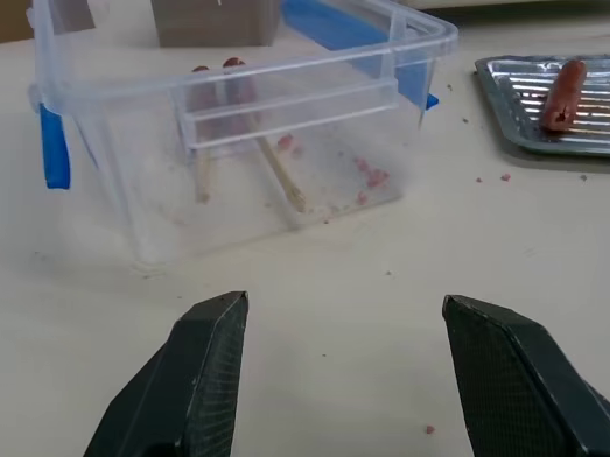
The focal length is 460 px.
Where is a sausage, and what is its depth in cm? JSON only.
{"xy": [560, 110], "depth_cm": 22.6}
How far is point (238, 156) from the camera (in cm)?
17.0
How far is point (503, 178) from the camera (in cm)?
20.8
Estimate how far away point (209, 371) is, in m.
0.070
